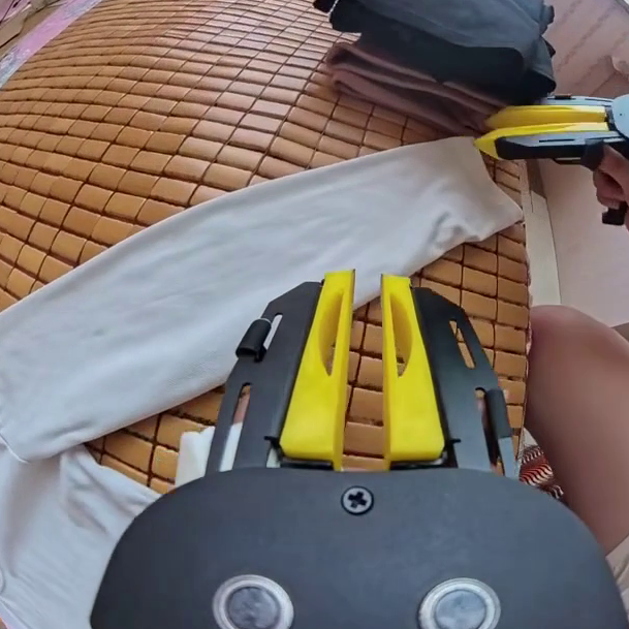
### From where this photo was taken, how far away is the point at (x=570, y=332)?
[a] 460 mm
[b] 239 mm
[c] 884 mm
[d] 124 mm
b

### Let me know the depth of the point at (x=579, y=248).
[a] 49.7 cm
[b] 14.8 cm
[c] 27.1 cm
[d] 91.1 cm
d

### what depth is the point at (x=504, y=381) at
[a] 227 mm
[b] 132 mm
a

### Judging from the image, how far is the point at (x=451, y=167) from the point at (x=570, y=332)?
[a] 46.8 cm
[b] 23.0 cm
b

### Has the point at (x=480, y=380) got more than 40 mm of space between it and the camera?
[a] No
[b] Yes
b

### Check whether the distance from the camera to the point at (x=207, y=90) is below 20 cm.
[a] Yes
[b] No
b

